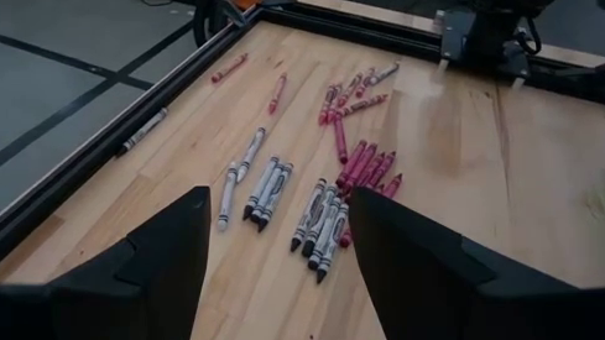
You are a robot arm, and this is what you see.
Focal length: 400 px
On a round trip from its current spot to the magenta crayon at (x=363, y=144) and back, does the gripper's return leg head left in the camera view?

yes

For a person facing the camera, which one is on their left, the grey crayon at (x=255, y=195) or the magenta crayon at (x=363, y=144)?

the magenta crayon

